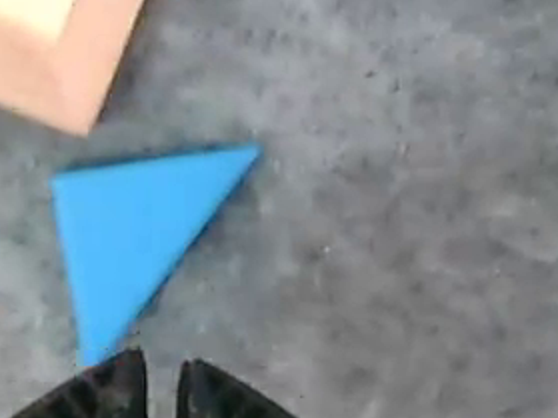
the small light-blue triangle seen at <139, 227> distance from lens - 6.0 inches
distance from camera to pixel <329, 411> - 6.8 inches
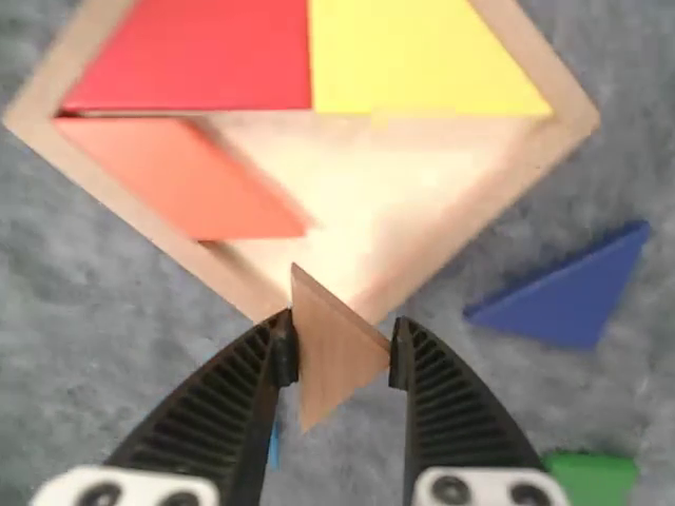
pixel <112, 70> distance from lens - 5.3 inches
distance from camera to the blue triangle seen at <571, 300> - 6.6 inches
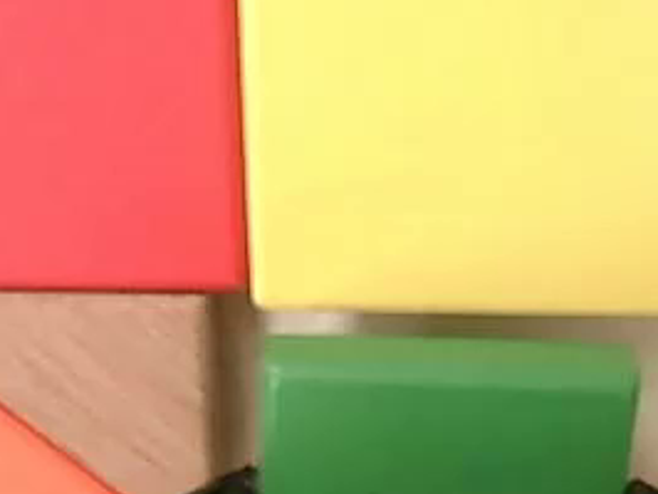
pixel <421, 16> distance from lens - 4.2 inches
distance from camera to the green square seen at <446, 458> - 4.3 inches
